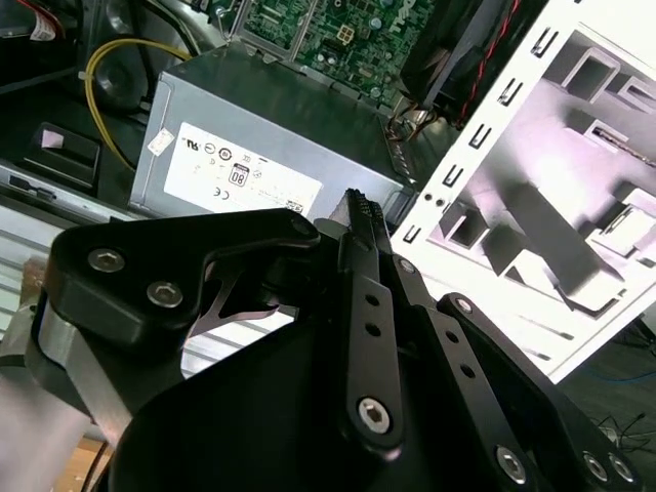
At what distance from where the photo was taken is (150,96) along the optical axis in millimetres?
344

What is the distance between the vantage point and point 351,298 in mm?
89

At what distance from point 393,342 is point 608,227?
1.303 feet

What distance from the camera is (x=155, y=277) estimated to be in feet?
0.25

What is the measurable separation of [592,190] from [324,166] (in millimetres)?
298

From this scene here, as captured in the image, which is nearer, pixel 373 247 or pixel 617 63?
pixel 373 247

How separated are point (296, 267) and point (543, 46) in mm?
142

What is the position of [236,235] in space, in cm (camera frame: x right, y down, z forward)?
(-2.2, -0.2, 10.0)

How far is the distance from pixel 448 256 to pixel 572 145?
0.502 feet

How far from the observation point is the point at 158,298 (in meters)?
0.07

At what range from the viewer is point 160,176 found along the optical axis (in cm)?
21.9

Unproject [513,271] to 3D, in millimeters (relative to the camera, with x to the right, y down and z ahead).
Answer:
(186, 27, 403)

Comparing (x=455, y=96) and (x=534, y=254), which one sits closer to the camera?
(x=455, y=96)

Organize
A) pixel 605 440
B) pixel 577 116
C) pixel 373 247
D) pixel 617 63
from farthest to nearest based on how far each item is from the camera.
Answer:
pixel 577 116, pixel 617 63, pixel 373 247, pixel 605 440

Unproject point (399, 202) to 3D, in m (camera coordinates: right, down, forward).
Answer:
(0.039, -0.023, 0.222)

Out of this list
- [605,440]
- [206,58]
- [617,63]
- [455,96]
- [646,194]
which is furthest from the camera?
[646,194]

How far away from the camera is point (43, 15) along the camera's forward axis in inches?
10.11

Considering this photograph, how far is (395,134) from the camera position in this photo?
0.28 meters

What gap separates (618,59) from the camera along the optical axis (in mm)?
309

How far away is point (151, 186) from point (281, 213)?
0.444 ft

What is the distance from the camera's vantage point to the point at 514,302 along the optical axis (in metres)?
0.46

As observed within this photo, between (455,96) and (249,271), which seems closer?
(249,271)

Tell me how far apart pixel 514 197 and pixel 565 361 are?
26.0cm
